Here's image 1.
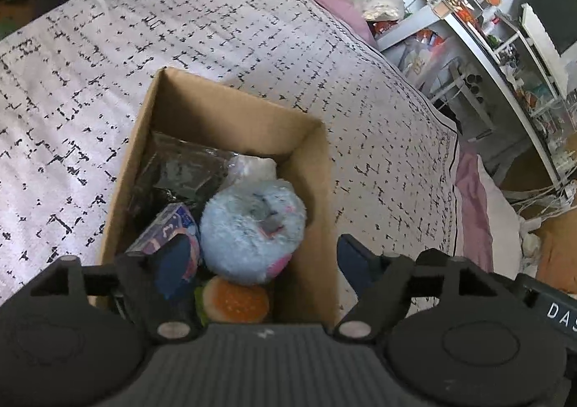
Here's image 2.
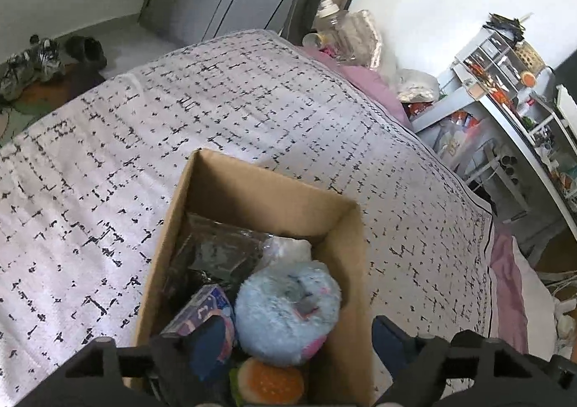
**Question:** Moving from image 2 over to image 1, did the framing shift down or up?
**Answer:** Down.

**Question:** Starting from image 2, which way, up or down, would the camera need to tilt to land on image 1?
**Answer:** Down.

